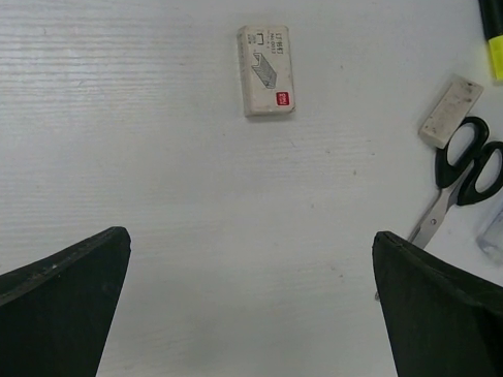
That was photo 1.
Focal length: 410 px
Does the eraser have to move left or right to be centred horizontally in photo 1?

left

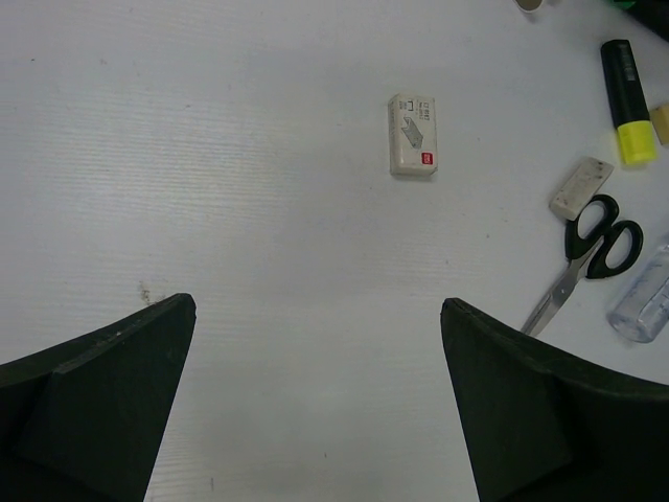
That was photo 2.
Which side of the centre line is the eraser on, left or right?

right

